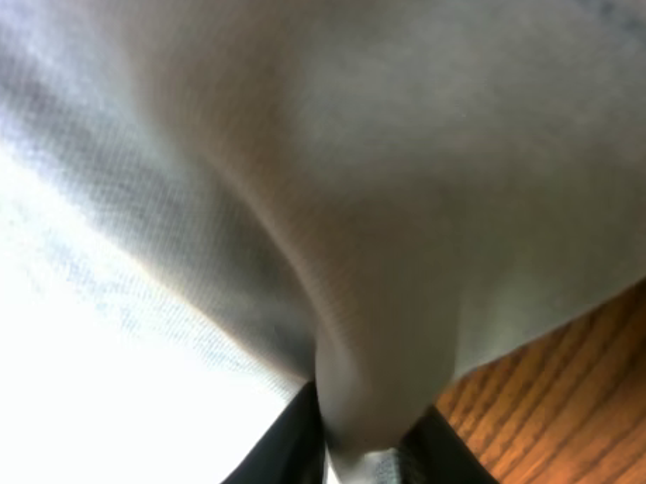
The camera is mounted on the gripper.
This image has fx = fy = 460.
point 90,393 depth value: 11.6 centimetres
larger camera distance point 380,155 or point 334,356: point 334,356
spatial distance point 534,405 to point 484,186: 5.7 centimetres
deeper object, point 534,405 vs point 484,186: point 534,405
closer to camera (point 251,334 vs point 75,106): point 75,106
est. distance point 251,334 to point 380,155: 4.7 centimetres
